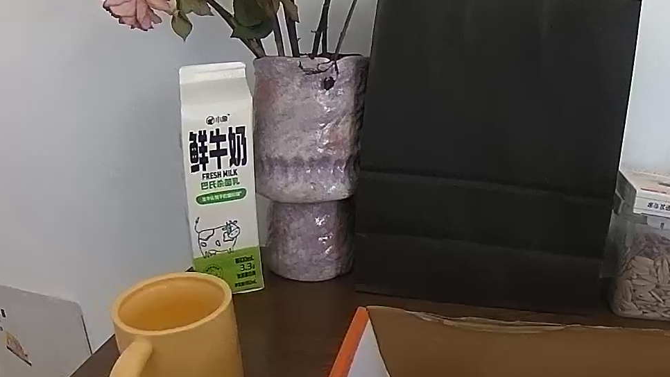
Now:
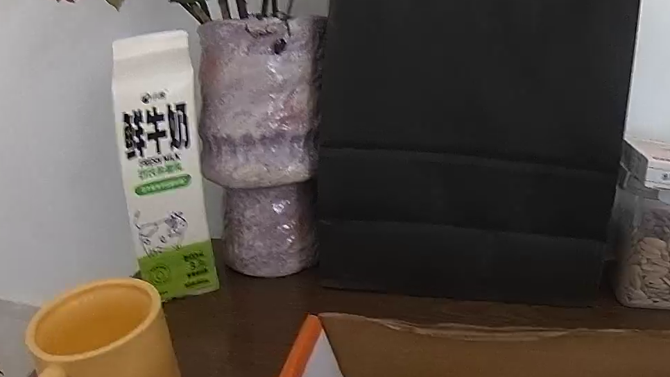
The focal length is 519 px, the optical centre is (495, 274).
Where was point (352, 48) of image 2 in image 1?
[391, 88]
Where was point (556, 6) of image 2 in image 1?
[564, 58]
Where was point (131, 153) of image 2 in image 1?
[195, 167]
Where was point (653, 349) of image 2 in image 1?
[634, 344]
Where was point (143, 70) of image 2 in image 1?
[207, 95]
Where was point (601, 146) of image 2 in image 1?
[600, 177]
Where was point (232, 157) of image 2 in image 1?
[283, 175]
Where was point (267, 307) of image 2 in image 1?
[309, 306]
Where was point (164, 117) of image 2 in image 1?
[225, 138]
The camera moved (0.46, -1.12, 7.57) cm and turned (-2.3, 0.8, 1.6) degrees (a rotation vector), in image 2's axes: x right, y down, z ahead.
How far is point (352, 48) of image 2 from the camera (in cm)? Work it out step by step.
In image 1: (391, 88)
Lens distortion: too large to triangulate
Depth ≈ 37.7 cm
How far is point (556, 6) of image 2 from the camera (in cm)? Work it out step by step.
In image 1: (564, 58)
Lens distortion: too large to triangulate
Depth ≈ 36.4 cm
